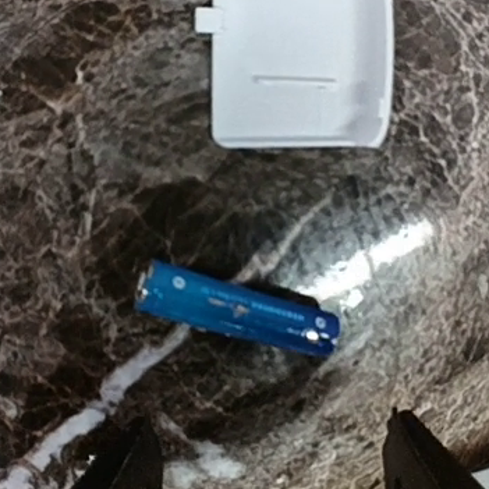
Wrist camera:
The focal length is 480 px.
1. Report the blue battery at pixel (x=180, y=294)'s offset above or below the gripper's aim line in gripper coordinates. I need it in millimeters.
up 34
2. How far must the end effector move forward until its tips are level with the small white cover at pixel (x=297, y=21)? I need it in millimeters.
36
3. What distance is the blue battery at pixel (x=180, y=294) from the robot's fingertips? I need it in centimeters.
3.9
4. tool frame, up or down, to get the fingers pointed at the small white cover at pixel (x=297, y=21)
up
